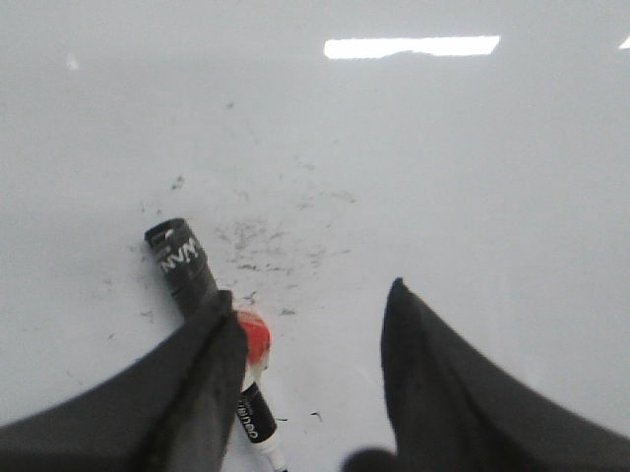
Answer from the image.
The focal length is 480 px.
Query: Please tell me the depth of the point at x=267, y=158 as seen from the camera. (Unit: millimetres)
Result: around 223 millimetres
Query: Can you see the black marker? True or false?
Result: true
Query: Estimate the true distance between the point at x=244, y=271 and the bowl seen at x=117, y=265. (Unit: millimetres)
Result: no bowl in this image
Query: Based on this photo, what's the distance between the point at x=233, y=455 and the point at x=367, y=90? (Unit: millimetres)
Result: around 205 millimetres
